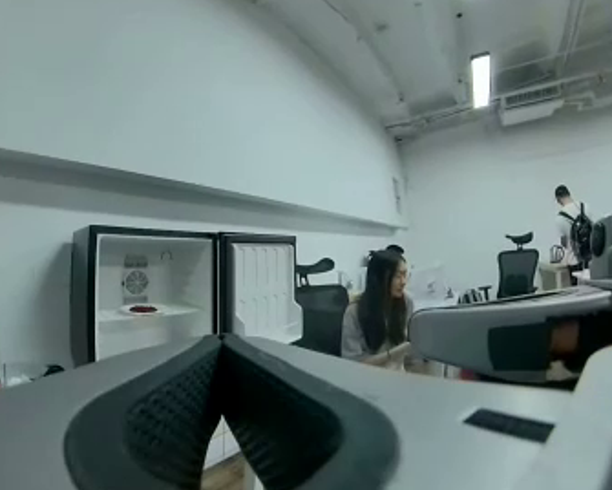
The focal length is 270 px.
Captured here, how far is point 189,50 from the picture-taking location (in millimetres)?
1041

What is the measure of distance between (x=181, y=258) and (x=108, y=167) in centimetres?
42.6

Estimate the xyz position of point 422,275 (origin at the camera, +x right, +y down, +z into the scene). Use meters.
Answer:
(0.883, 0.233, 2.163)

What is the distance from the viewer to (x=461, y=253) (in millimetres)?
4355

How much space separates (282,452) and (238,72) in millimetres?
1673

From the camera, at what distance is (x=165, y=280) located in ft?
2.972

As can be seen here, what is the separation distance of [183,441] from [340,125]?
2.789m

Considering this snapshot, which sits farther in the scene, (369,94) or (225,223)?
(369,94)

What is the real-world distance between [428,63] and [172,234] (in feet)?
11.616

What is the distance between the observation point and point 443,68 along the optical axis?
3.026 m

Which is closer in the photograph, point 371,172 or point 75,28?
point 75,28

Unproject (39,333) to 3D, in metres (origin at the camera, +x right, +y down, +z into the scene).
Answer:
(-0.855, 0.346, 0.634)

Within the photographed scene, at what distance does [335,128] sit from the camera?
243.6cm

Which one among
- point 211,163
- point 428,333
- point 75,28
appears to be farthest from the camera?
point 211,163

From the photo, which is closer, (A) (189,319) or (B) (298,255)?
(A) (189,319)

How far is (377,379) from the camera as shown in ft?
0.257

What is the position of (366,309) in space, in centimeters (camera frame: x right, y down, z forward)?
(26.5, 28.0, 125.2)

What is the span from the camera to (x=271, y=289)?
3.385ft

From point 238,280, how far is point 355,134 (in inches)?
98.32

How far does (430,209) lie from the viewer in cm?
456.8

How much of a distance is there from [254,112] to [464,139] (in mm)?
4111

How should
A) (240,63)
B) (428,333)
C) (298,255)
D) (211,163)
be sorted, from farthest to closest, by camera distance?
(298,255)
(240,63)
(211,163)
(428,333)

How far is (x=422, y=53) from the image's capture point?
2747 millimetres
